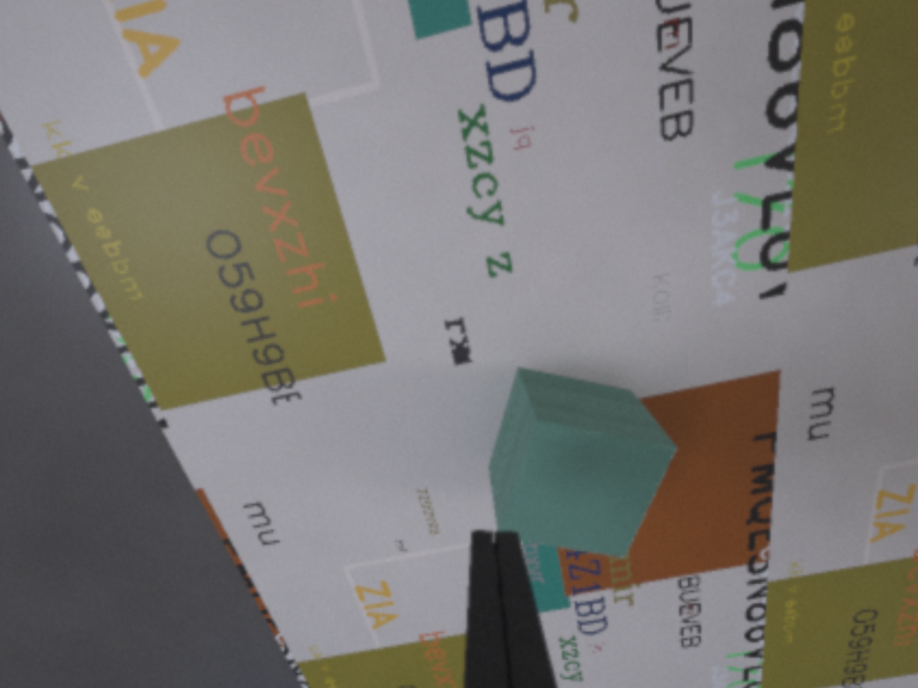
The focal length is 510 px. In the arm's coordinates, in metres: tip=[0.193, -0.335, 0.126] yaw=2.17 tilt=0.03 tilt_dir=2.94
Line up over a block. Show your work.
Block: at (576, 463)
Spot straight below the gripper: (473, 392)
Gap right in the image ≈ 0.029 m
Gap up in the image ≈ -0.003 m
Image right, in the arm's axes = (cos(yaw), sin(yaw)) = (cos(2.17), sin(2.17)) = (-0.564, 0.826)
Image up, in the arm's axes = (-sin(yaw), cos(yaw)) = (-0.826, -0.564)
Move = gap right × image right + gap up × image up = 0.029 × (-0.564, 0.826) + (-0.003) × (-0.826, -0.564) = (-0.014, 0.026) m
Target = tip + move = (0.193, -0.335) + (-0.014, 0.026) = (0.179, -0.309) m
Length of the move = √((-0.014)² + 0.026²) = 0.030 m
Already lined up (within 0.02 m)? 0.030 ≥ 0.02, so no
